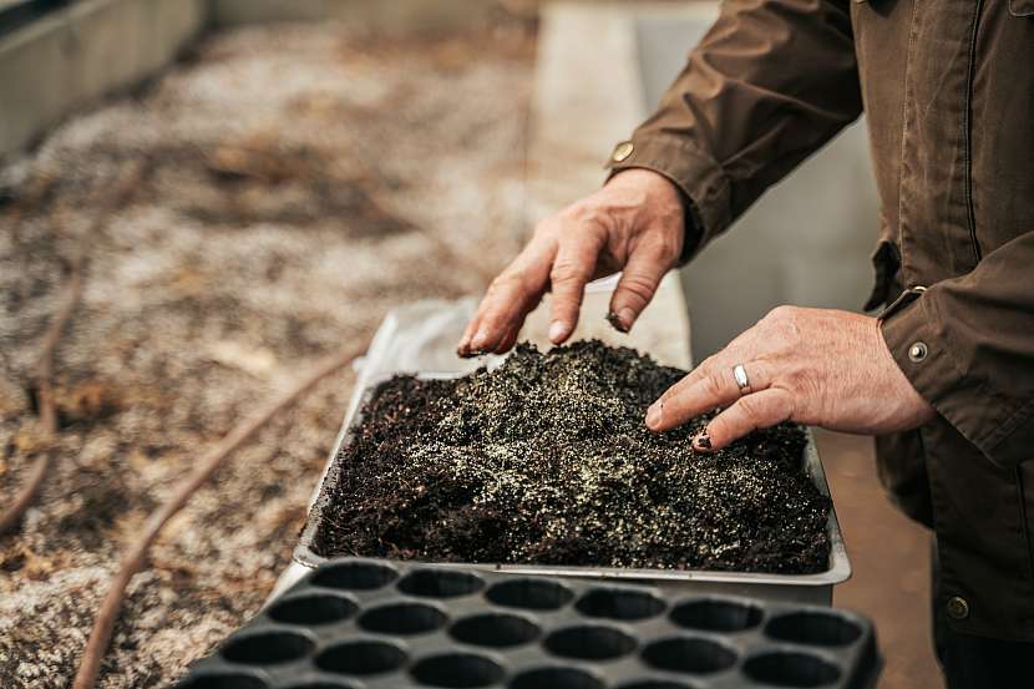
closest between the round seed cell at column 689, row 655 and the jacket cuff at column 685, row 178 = The round seed cell
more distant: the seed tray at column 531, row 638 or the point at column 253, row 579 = The point at column 253, row 579
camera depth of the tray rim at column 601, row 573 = 36.6 inches
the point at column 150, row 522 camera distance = 61.8 inches
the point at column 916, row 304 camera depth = 40.6 inches
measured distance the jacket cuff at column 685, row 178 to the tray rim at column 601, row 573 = 17.6 inches
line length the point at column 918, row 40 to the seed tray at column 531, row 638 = 20.3 inches
